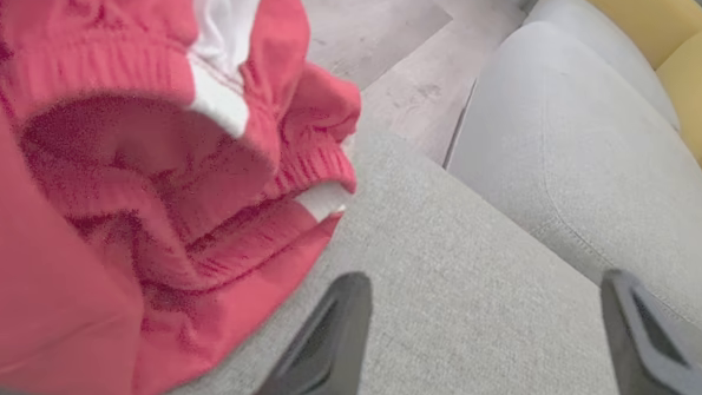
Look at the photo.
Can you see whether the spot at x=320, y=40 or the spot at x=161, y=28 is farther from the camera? the spot at x=320, y=40
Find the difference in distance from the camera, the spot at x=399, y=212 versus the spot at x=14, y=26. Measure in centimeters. about 18.2 centimetres
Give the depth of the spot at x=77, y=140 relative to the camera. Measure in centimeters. about 16.8 centimetres
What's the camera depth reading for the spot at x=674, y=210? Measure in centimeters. about 74.4 centimetres
